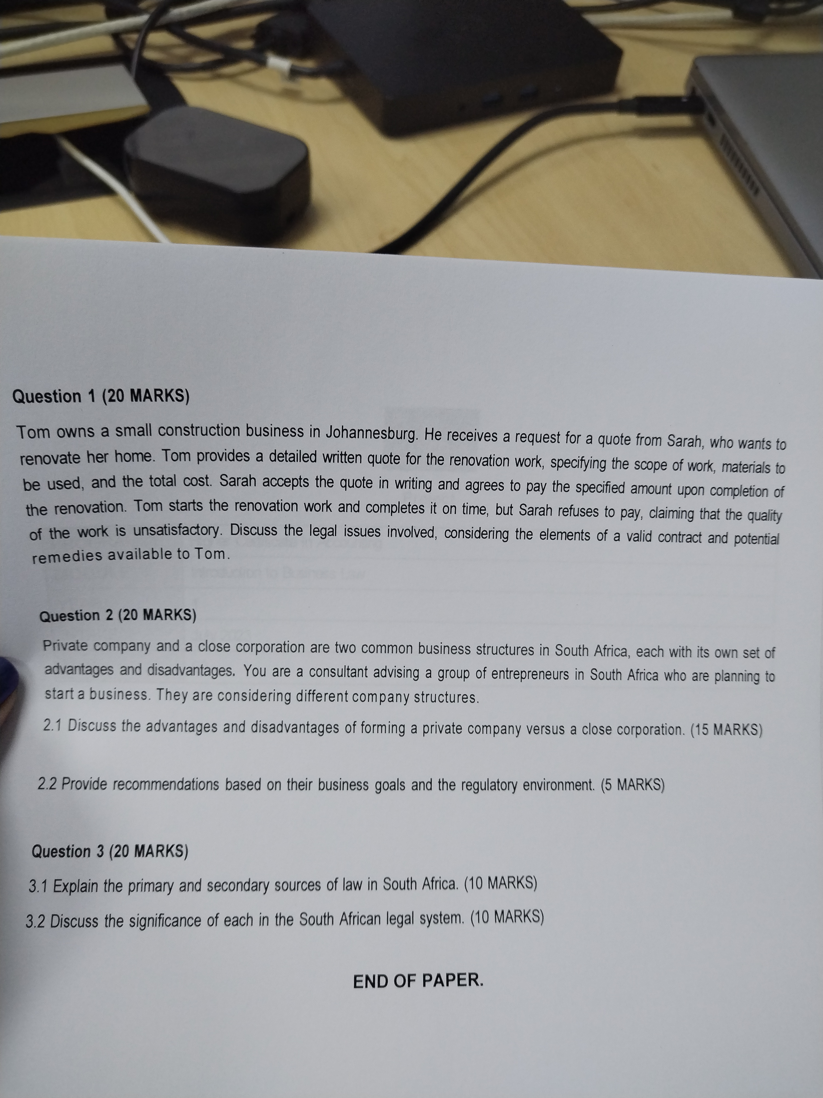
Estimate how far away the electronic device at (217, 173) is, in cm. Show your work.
Opposite edges: (125, 141), (309, 203)
True size ≈ 9.3 cm
Apparent size = √((309 - 125)² + (203 - 141)²) = 194 px
Focal length ≈ 820 px
Depth = focal length · true size / apparent size = 820 · 9.3 / 194 = 39.3 cm
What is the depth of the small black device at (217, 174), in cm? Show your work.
Opposite edges: (126, 140), (309, 202)
True size ≈ 9.3 cm
Apparent size = √((309 - 126)² + (202 - 140)²) = 193 px
Depth = focal length · true size / apparent size = 820 · 9.3 / 193 = 39.5 cm
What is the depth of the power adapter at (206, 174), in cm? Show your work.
Opposite edges: (124, 141), (308, 203)
True size ≈ 9.3 cm
Apparent size = √((308 - 124)² + (203 - 141)²) = 194 px
Depth = focal length · true size / apparent size = 820 · 9.3 / 194 = 39.3 cm
